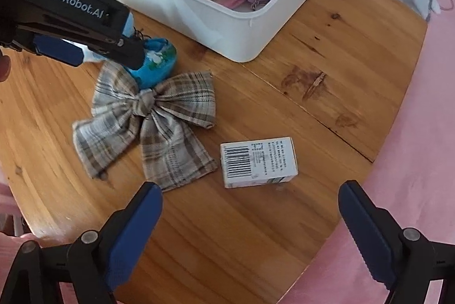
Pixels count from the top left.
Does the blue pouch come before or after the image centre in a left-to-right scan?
before
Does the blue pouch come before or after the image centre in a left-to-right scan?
before
